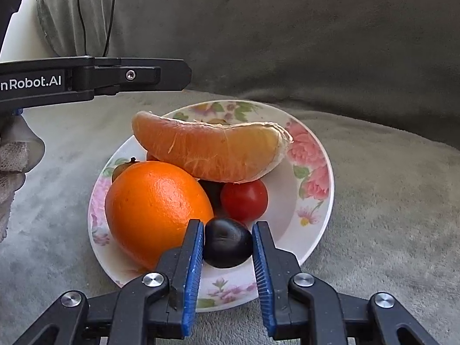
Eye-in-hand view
How much is the distance from the floral white plate at [302, 185] to the peeled pomelo wedge at [243, 151]?
[a] 2.1 inches
[b] 1.3 inches
[c] 3.5 inches
[d] 5.9 inches
Answer:
[a]
I need the width of the peeled pomelo wedge at [243, 151].
[a] 1.4 inches
[b] 0.8 inches
Answer:
[a]
Which of the floral white plate at [302, 185] or the peeled pomelo wedge at [243, 151] is the shorter distance from the camera?
[a] the peeled pomelo wedge
[b] the floral white plate
Answer:
[a]
